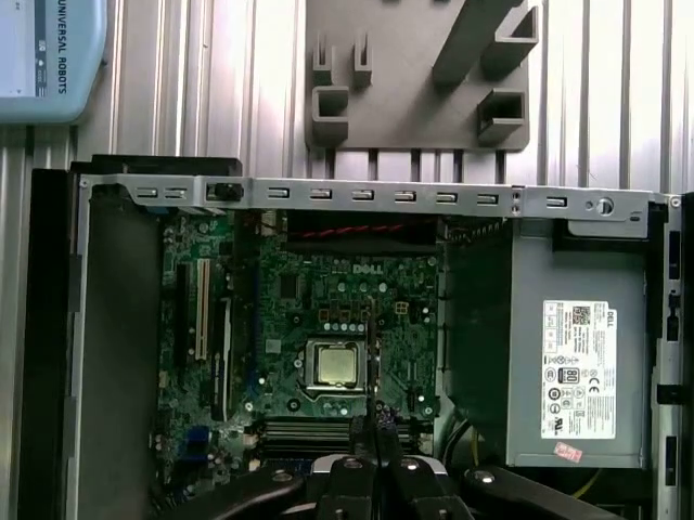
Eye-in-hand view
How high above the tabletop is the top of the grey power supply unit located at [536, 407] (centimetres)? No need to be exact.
15 centimeters.
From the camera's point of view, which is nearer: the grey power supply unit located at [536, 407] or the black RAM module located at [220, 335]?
The grey power supply unit.
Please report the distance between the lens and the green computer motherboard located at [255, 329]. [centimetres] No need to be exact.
37 centimeters.
